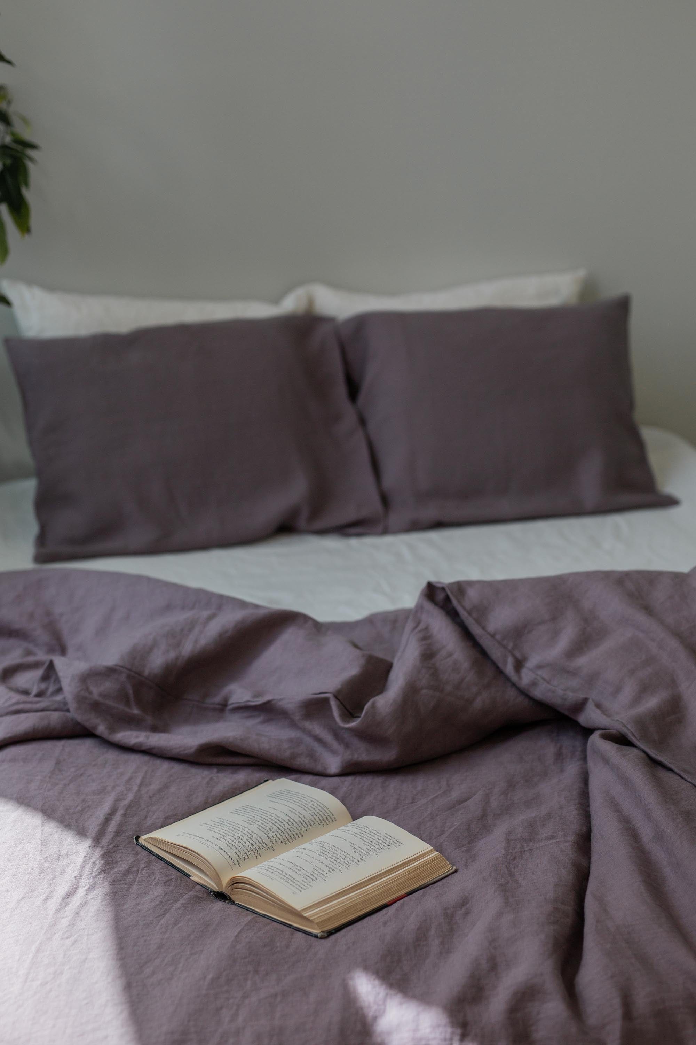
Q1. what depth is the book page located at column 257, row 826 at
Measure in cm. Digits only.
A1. 137.4

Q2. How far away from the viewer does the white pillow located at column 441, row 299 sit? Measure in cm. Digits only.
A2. 254.0

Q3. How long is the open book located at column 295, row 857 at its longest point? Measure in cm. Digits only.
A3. 31.1

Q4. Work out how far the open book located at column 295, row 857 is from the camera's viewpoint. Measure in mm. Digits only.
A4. 1329

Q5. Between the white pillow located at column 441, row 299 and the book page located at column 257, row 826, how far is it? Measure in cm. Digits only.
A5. 139.0

